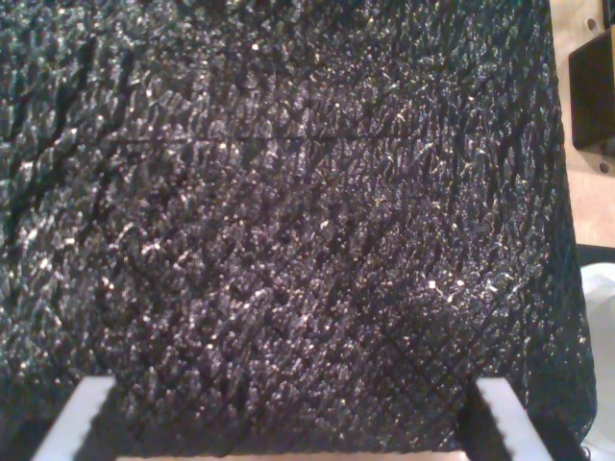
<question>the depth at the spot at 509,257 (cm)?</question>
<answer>22 cm</answer>
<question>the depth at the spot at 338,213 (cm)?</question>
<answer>20 cm</answer>
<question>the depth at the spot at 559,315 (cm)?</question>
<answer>23 cm</answer>
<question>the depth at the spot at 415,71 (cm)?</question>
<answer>23 cm</answer>
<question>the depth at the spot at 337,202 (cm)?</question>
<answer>20 cm</answer>
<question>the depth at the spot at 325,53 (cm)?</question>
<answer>22 cm</answer>
